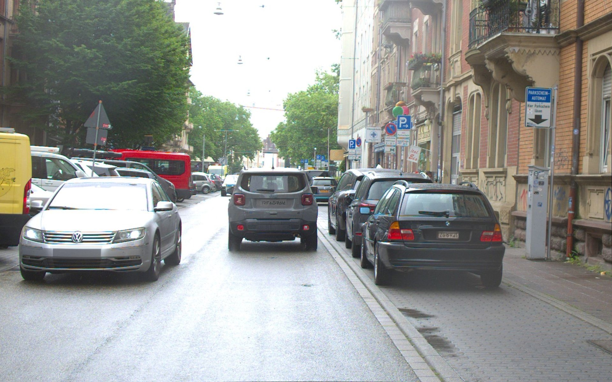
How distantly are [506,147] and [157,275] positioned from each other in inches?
517

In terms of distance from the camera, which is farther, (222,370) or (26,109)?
(26,109)

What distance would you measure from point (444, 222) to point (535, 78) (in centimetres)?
951

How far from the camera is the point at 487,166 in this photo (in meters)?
30.3

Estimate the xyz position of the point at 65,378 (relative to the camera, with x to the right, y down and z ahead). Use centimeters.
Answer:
(-178, 141, 814)

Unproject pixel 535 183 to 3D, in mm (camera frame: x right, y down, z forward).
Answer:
(4959, -80, 23331)

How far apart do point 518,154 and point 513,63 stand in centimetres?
306

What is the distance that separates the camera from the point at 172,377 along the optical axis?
817cm

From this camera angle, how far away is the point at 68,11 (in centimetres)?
5321

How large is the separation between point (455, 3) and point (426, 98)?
161 inches

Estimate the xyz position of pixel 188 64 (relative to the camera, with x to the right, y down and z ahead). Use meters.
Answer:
(-6.54, -6.91, 61.97)

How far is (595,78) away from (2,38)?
135 feet

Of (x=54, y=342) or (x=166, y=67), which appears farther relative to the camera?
(x=166, y=67)

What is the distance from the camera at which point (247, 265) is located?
18085 millimetres

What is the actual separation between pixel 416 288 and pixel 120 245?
157 inches

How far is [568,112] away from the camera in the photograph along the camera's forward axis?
20.4 m

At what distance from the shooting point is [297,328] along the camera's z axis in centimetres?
1067

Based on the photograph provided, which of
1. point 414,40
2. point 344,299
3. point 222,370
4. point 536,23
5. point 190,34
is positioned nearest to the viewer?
point 222,370

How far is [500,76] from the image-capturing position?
90.3ft

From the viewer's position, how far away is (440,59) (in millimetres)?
36778

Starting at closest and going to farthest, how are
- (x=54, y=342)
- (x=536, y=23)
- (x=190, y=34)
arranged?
(x=54, y=342), (x=536, y=23), (x=190, y=34)

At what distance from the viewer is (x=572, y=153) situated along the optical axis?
66.9 feet

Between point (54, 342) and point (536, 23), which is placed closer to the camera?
point (54, 342)
